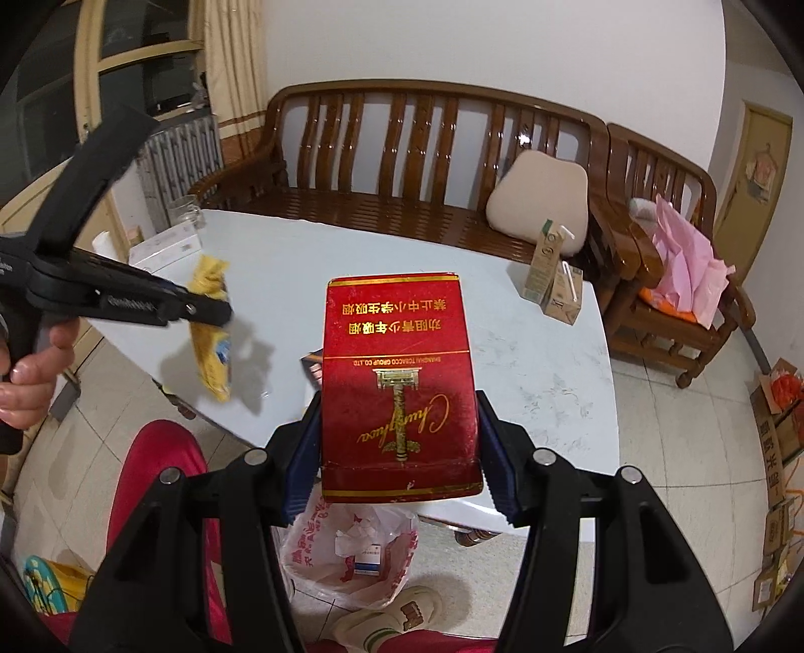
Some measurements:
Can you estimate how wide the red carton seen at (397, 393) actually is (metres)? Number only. 0.052
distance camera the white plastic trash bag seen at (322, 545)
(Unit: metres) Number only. 0.534
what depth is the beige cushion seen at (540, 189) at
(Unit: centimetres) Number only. 101.9
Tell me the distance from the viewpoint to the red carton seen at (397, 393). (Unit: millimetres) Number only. 103
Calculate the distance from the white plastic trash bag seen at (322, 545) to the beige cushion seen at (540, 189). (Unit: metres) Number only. 1.314
